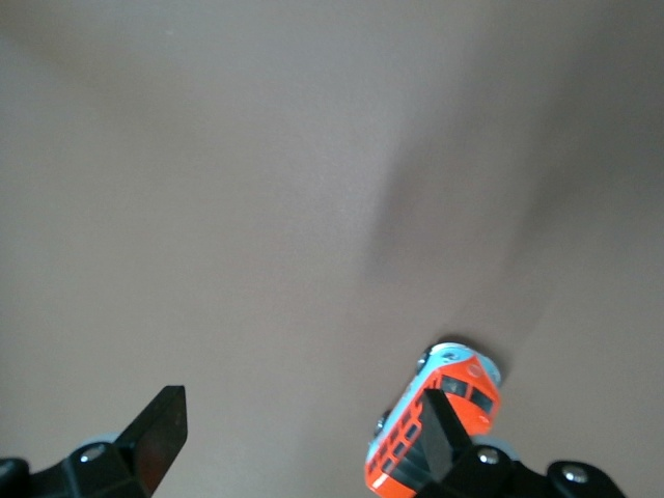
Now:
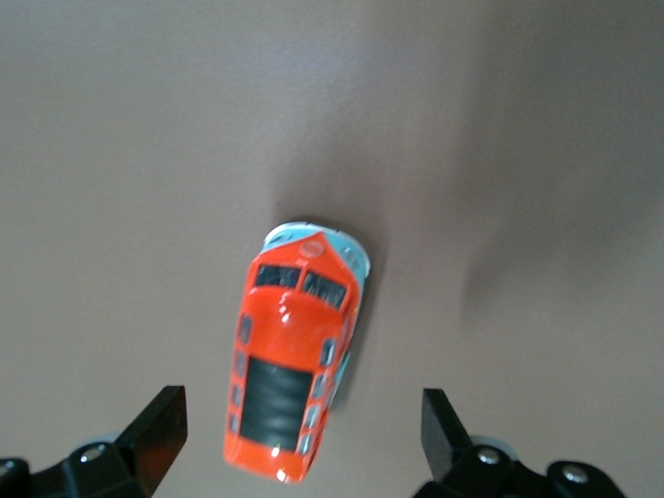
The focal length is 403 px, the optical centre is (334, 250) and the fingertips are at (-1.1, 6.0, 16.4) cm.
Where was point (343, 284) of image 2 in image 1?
[492, 399]
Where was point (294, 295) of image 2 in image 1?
[464, 402]
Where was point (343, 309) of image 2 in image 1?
[492, 415]
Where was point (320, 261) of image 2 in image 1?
[479, 381]
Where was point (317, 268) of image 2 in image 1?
[478, 385]
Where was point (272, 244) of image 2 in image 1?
[445, 358]
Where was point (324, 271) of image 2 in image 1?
[482, 388]
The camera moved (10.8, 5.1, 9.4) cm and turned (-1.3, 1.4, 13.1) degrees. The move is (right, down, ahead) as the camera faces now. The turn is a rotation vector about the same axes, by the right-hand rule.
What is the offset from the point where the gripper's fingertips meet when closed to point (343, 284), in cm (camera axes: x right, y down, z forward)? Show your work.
In image 1: (492, 399)
Lens distortion: small
Corrected for the turn = (492, 399) rotated by (1.3, -1.4, -13.1) degrees = (508, 350)
Shift in x = 508 - 343 = 165 px
Pixels from centre = 508 - 334 = 174 px
Depth = (focal length · move right - pixels from centre · move ahead) / shift = (403 · 10.8 - 174 · 9.4) / 165 = (4352.4 - 1635.6) / 165 = 2716.8 / 165 = 16.5 cm
Right of the camera = (x - centre x) · depth / focal length = (343 - 334) · 16.5 / 403 = 0.4 cm
Down from the camera = (y - centre y) · depth / focal length = (284 - 250) · 16.5 / 403 = 1.4 cm
Offset = (right, down, depth) - fingertips = (0.4, 1.4, 16.5) - (-1.1, 6.0, 16.4) = (1.5, -4.6, 0.1) cm
Would the fingertips close on that exact spot? no
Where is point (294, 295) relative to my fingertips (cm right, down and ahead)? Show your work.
In image 1: (464, 402)
Lens distortion: small
Corrected for the turn = (464, 402) rotated by (1.3, -1.4, -13.1) degrees = (482, 359)
Shift in x = 482 - 294 = 188 px
Pixels from centre = 482 - 334 = 148 px
Depth = (focal length · move right - pixels from centre · move ahead) / shift = (403 · 10.8 - 148 · 9.4) / 188 = (4352.4 - 1391.2) / 188 = 2961.2 / 188 = 15.8 cm
Right of the camera = (x - centre x) · depth / focal length = (294 - 334) · 15.8 / 403 = -1.6 cm
Down from the camera = (y - centre y) · depth / focal length = (295 - 250) · 15.8 / 403 = 1.8 cm
Offset = (right, down, depth) - fingertips = (-1.6, 1.8, 15.8) - (-1.1, 6.0, 16.4) = (-0.5, -4.2, -0.6) cm
Would the fingertips close on that exact spot? no
